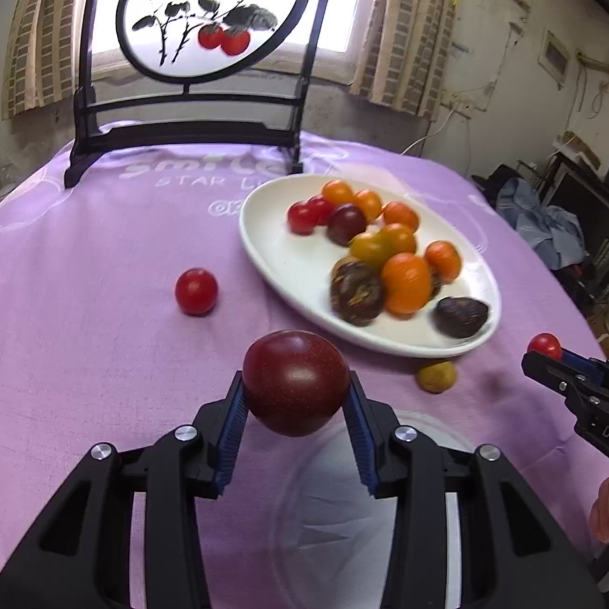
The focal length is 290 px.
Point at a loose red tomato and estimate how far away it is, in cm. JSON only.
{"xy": [196, 292], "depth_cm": 18.1}
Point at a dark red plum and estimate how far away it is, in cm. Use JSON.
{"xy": [297, 382], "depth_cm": 9.5}
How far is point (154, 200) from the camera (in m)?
0.275
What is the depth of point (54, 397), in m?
0.126
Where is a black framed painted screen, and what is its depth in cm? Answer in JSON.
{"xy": [186, 135], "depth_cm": 35.9}
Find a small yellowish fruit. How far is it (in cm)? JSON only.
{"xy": [436, 376], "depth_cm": 17.4}
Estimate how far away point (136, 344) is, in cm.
16.7
